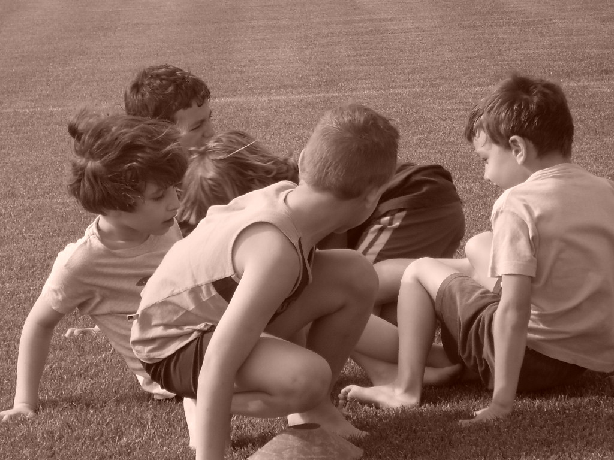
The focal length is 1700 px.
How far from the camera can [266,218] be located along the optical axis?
183 inches

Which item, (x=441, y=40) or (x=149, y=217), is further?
(x=441, y=40)

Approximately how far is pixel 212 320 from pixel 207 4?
125 ft

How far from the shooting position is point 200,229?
205 inches

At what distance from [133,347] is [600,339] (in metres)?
1.56

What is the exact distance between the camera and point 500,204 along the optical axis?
18.3 feet

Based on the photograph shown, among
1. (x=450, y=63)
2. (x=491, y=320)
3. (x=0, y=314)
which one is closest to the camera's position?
(x=491, y=320)

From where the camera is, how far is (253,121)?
63.6ft

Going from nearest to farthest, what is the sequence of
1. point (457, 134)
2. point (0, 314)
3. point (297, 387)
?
point (297, 387) < point (0, 314) < point (457, 134)

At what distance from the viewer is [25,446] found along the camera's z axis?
5.57 meters

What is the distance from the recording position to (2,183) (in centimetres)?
1422

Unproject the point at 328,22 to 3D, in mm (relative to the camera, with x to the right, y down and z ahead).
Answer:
(452, -4408, 36094)

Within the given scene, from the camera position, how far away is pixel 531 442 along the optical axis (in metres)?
5.21

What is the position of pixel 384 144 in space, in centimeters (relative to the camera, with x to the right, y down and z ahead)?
(22, -24, 477)

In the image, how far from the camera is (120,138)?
585 cm

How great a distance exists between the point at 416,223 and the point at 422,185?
17cm

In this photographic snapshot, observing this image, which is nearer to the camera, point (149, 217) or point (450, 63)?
point (149, 217)

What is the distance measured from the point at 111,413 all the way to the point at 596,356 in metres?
1.73

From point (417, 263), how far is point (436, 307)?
0.26m

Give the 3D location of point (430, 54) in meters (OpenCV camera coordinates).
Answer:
(2.05, -2.91, 28.14)

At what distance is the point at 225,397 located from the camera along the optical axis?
15.1 ft

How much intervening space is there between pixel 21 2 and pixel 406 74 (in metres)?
23.9

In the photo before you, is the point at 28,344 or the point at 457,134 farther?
the point at 457,134
